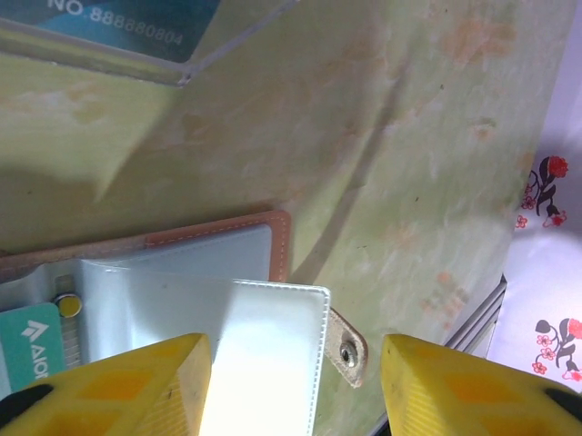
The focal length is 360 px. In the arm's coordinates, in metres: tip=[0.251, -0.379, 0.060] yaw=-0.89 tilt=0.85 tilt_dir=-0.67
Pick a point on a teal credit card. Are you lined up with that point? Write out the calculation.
Teal credit card: at (31, 340)
Going straight down, the gripper lands at: (280, 320)
Offset right in the image ≈ -0.050 m
Offset up in the image ≈ 0.000 m
Image right, in the arm's axes = (cos(yaw), sin(yaw)) = (cos(-0.89), sin(-0.89)) = (0.629, -0.777)
Image up, in the arm's axes = (-sin(yaw), cos(yaw)) = (0.777, 0.629)
Move = offset right × image right + offset up × image up = -0.050 × (0.629, -0.777) + 0.000 × (0.777, 0.629) = (-0.031, 0.039) m
Goal = tip + move = (0.251, -0.379) + (-0.031, 0.039) = (0.220, -0.340) m
Distance to move = √((-0.031)² + 0.039²) = 0.050 m
Lined up (within 0.02 m)? 0.050 ≥ 0.02, so no
